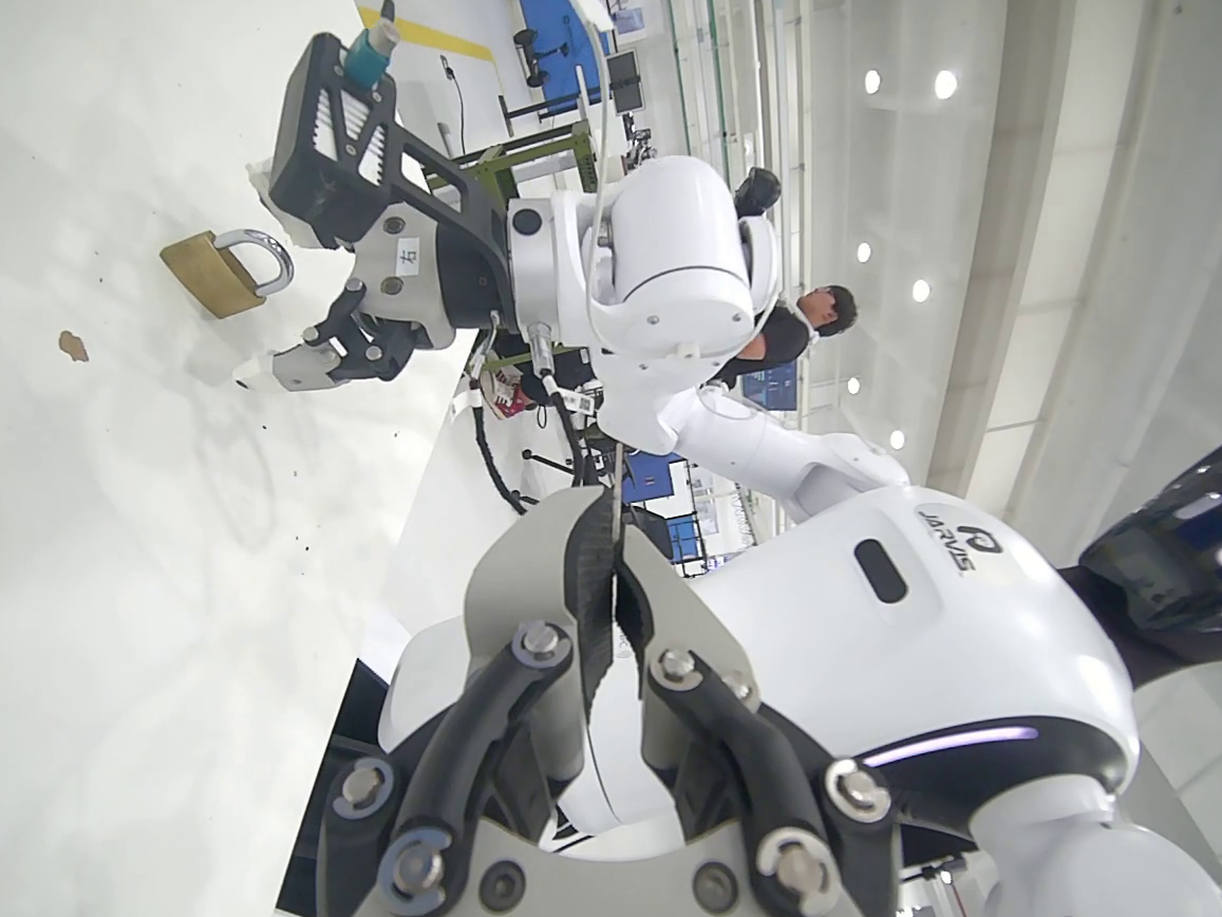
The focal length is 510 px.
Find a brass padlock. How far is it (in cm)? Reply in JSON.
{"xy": [210, 277], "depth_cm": 26.7}
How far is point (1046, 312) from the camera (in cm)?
382.8
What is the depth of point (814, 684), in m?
0.380
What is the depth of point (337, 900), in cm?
6.1
